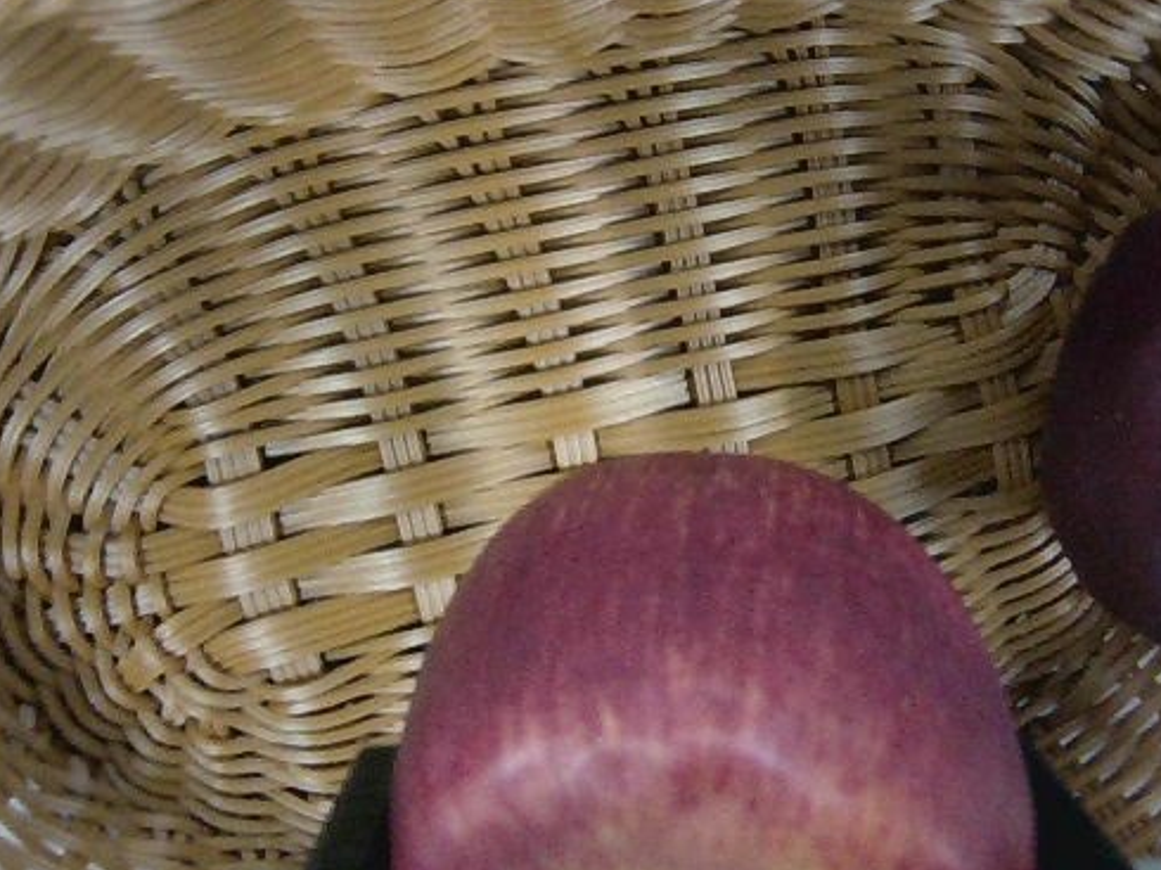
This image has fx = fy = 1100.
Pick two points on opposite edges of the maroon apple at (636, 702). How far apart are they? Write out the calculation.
Real span ~ 7.4 cm
Edges: (413, 702), (1005, 702)
Span in pixels = 1005 - 413 = 592 px
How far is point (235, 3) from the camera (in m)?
0.161
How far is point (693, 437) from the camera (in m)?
0.231
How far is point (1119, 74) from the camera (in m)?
0.226
